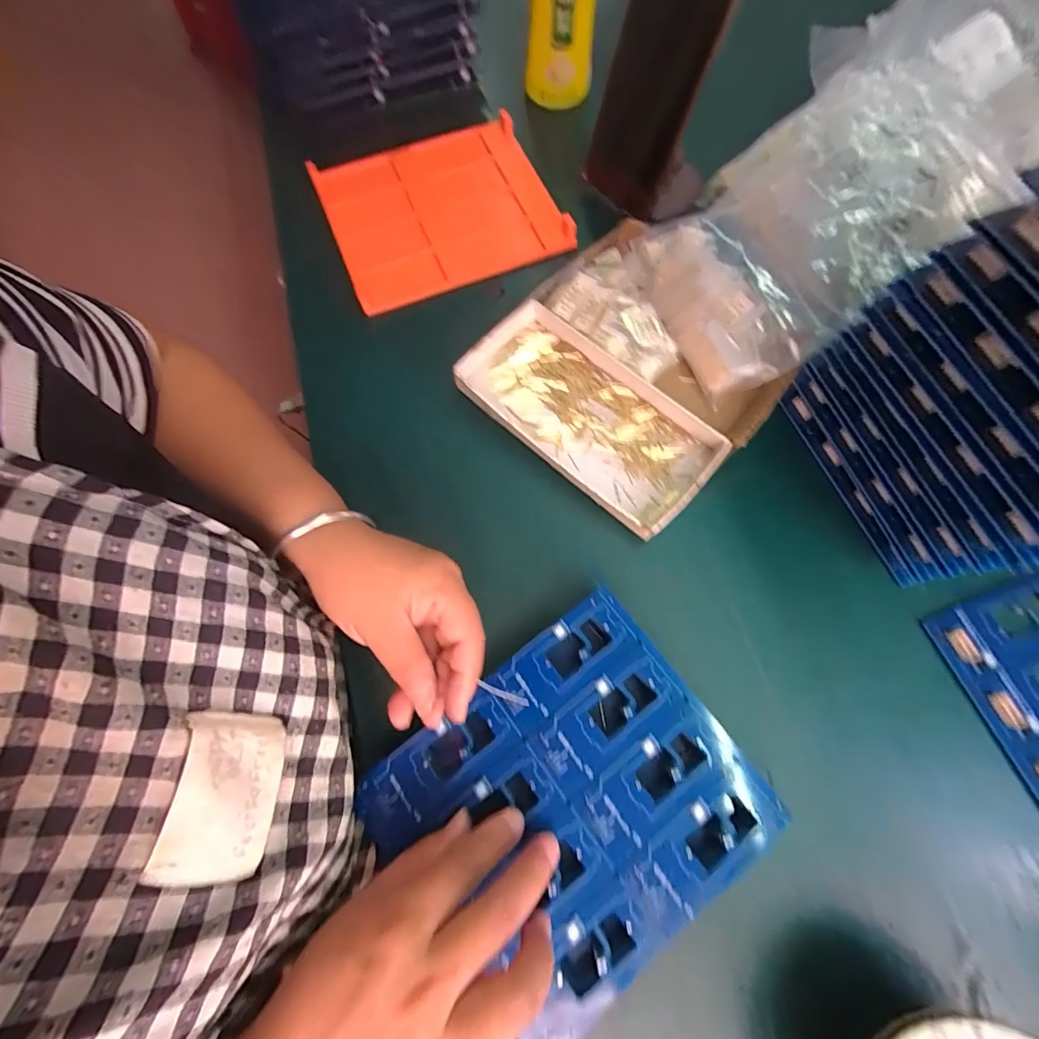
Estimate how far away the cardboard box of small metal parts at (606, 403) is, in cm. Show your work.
Opposite edges: (532, 293), (714, 474)
Actual size ≈ 19.8 cm
Size in pixels = √((714 - 532)² + (474 - 293)²) = 257 px
Focal length ≈ 440 px
Depth = focal length · actual size / size in pixels = 440 · 19.8 / 257 = 33.9 cm
